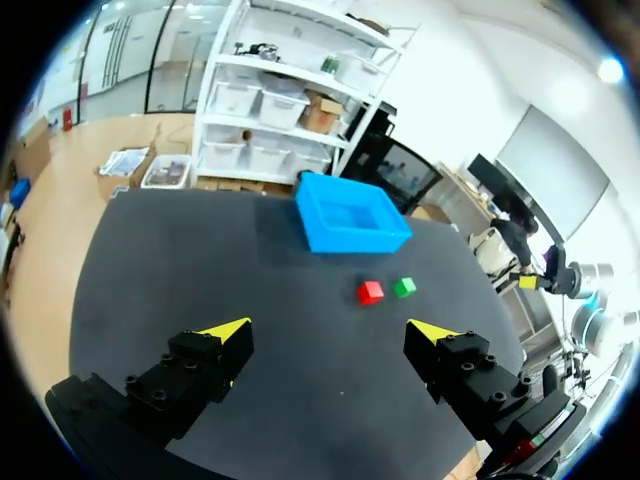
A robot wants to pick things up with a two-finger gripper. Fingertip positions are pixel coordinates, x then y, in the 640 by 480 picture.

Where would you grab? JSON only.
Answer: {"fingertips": [[391, 283], [412, 294]]}

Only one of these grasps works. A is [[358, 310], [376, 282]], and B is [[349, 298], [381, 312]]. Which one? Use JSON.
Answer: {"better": "A", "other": "slips"}

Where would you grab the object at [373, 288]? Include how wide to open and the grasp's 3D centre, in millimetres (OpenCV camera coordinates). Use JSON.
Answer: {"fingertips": [[352, 287], [383, 302]], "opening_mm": 67, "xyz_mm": [70, 90, 366]}

